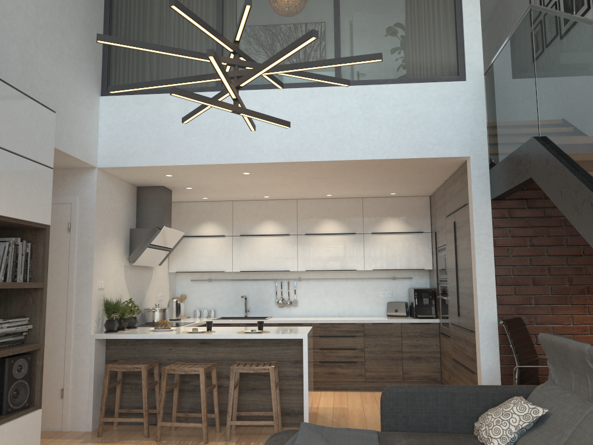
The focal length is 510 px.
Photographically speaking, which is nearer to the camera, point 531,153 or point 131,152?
point 531,153

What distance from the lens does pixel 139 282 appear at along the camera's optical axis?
5.83m

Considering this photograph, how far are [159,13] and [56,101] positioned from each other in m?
1.51

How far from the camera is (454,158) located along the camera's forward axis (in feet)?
15.2

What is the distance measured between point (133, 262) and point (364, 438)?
11.3 ft

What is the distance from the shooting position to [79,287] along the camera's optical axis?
4.74 metres

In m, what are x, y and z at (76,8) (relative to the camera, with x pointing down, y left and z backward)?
(-1.89, 1.94, -4.54)

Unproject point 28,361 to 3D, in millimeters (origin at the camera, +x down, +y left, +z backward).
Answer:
(877, 1695, -3249)

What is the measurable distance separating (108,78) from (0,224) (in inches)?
91.0

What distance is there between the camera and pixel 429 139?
15.2 feet

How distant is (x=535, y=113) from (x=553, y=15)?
0.64m

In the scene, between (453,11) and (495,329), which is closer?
(495,329)

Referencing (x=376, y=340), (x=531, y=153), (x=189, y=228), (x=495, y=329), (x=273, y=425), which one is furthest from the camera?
(x=189, y=228)

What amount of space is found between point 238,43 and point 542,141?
2279 mm

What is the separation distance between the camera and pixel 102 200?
4.96m

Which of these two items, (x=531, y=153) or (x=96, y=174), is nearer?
(x=531, y=153)

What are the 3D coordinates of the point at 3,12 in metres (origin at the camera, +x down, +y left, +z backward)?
(-1.45, 2.02, -3.54)

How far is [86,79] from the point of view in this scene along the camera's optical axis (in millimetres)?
4696

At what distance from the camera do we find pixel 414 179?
5.59m

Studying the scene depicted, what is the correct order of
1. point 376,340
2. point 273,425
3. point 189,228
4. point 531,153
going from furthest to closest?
point 189,228
point 376,340
point 273,425
point 531,153

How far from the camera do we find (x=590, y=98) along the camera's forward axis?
2786mm

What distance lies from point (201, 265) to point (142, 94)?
2599 mm

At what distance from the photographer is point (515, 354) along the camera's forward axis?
12.8ft
